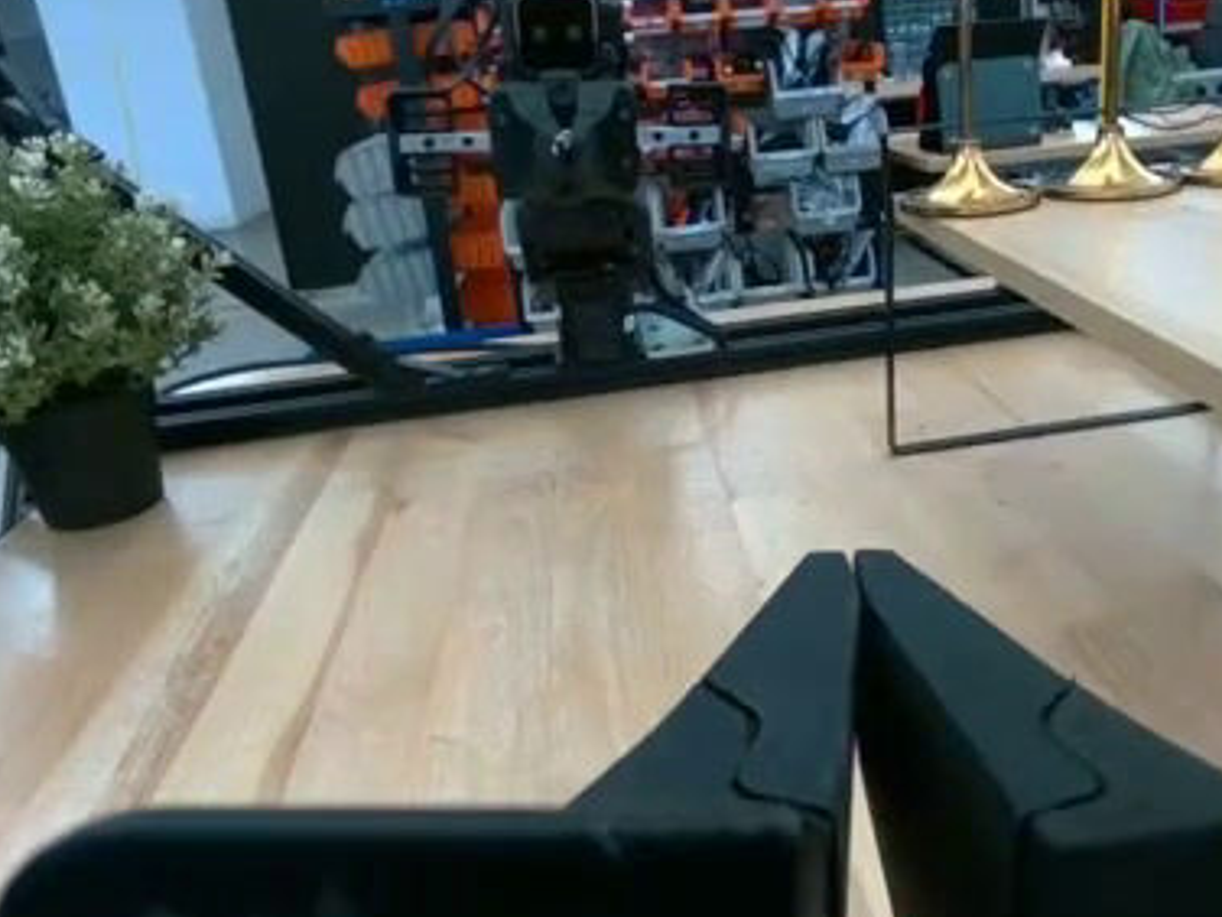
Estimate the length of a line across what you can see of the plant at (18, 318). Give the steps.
Actual size: about 15.3 cm
Edge pixels: (2, 424), (46, 142)
Size in pixels = sqrt((46 - 2)^2 + (424 - 142)^2) = 285 px
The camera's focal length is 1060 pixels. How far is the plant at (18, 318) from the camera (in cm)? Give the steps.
Distance = focal length * actual size / size in pixels = 1060 * 15.3 / 285 = 56.9 cm
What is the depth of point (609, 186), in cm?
56.3
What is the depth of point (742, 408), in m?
0.719
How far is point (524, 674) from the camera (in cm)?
43.7
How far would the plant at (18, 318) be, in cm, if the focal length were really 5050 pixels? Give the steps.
Distance = focal length * actual size / size in pixels = 5050 * 15.3 / 285 = 271.1 cm
